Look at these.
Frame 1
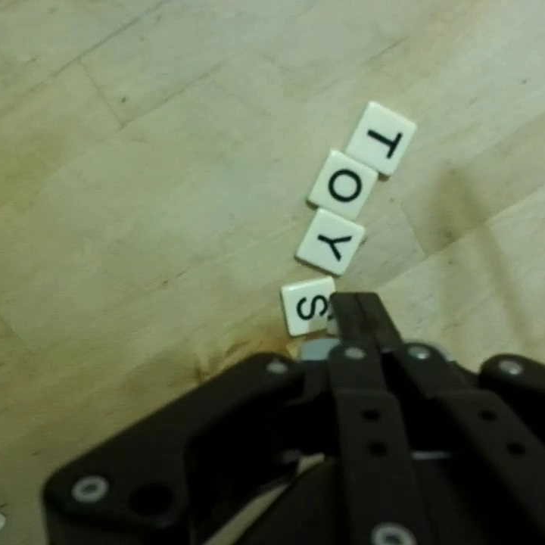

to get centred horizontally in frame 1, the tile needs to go left.
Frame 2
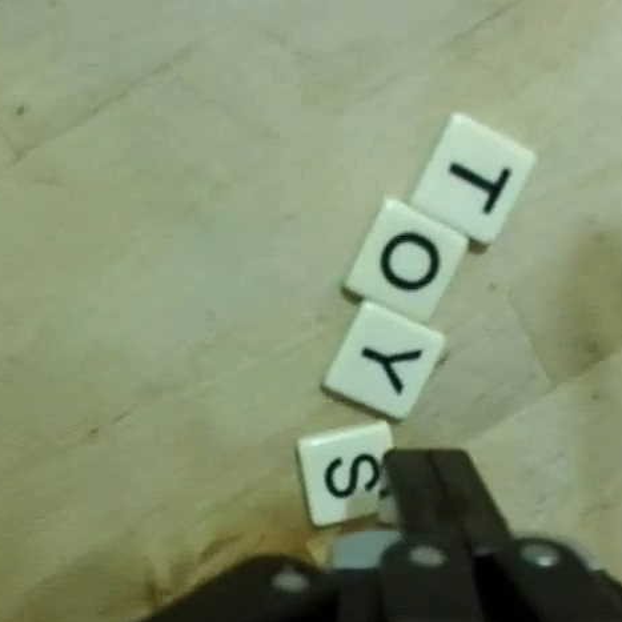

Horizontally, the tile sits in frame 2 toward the right.
